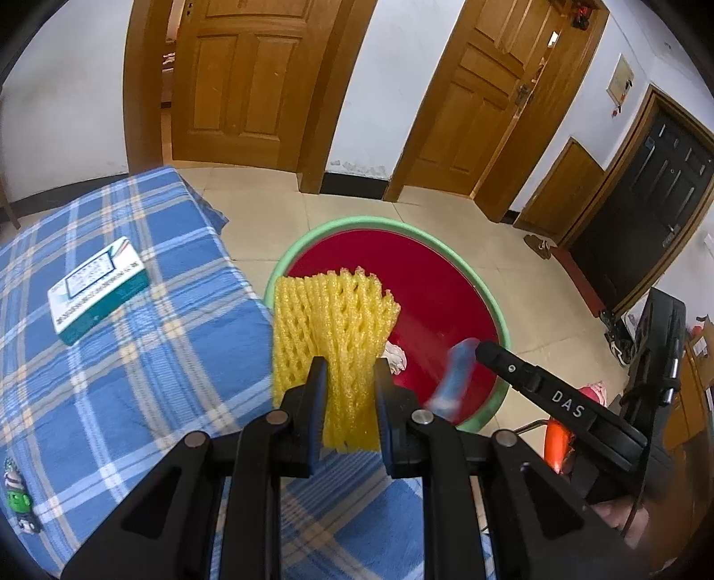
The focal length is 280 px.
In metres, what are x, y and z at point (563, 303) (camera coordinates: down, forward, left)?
(0.054, 1.401, -1.362)

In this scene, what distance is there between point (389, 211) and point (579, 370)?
4.518ft

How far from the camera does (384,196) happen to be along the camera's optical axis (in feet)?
4.628

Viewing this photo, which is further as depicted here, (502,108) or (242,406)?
(502,108)

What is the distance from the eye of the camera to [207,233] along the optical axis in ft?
0.704

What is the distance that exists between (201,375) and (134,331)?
0.062 meters

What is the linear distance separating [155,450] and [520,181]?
202.6 centimetres

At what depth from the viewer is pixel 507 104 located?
125.9cm

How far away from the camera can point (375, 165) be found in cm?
125.5

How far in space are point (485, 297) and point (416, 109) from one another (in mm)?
1147

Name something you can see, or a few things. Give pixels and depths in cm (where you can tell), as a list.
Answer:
- teal box (96, 290)
- blue plaid cloth (134, 379): 12.2 cm
- yellow foam net (334, 312)

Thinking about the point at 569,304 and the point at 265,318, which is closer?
the point at 265,318

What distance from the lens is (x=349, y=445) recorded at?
101 mm

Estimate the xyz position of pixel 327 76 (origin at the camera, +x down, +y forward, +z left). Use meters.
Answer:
(-0.907, 0.869, 0.108)

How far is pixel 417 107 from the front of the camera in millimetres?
1025

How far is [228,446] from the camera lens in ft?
0.213

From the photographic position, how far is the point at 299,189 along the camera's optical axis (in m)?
1.277

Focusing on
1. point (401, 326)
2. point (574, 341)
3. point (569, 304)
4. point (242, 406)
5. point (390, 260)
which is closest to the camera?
point (242, 406)
